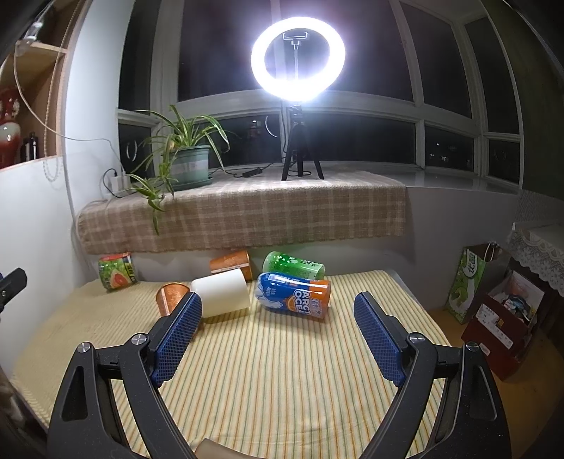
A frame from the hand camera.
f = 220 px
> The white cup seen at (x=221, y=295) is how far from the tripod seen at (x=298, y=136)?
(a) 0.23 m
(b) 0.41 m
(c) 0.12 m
b
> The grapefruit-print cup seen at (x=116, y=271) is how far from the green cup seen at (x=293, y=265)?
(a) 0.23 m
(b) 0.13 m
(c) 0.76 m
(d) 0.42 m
d
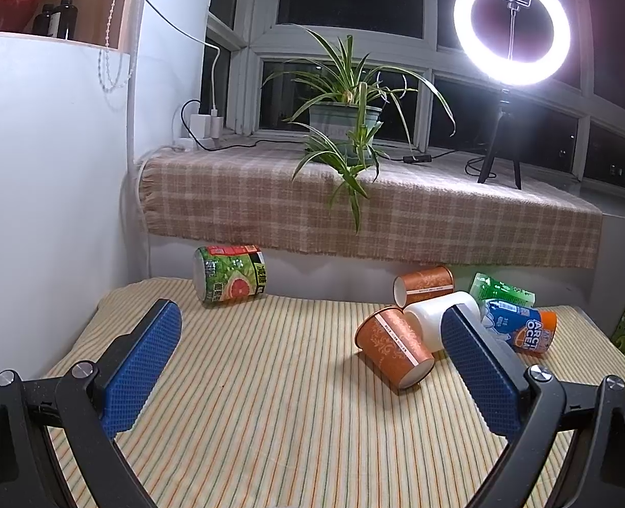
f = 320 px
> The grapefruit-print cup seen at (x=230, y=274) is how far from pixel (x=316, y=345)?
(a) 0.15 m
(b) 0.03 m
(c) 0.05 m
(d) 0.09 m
a
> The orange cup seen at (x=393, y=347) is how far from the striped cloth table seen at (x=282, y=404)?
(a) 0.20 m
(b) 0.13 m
b
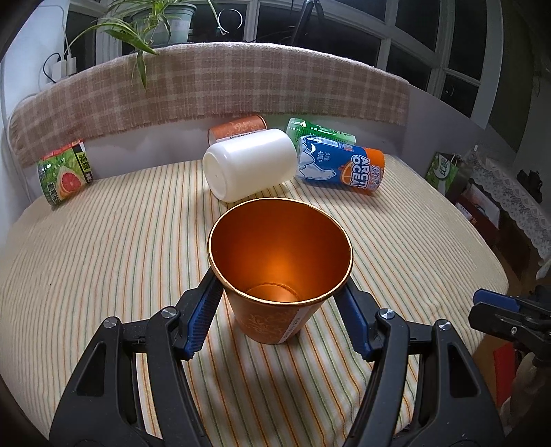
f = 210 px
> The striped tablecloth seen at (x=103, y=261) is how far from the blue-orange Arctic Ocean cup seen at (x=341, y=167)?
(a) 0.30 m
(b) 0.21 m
a
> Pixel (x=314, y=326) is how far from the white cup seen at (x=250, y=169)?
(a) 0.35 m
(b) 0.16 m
b
